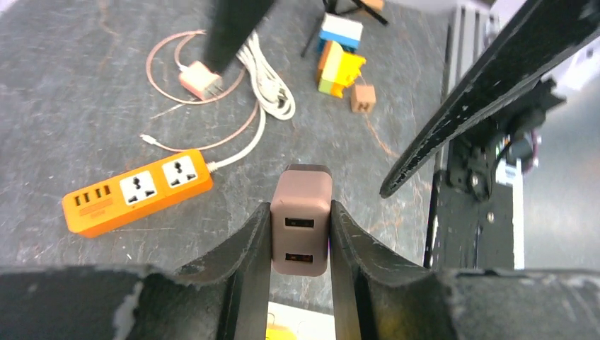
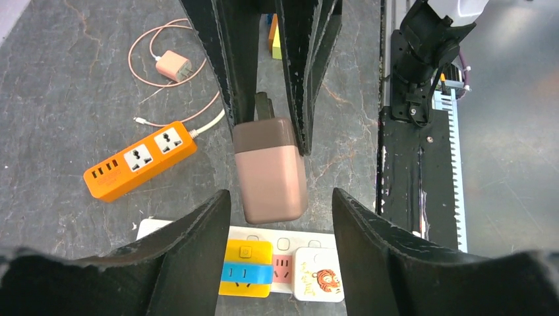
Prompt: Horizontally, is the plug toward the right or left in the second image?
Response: left

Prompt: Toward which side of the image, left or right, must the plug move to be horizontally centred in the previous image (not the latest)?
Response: right

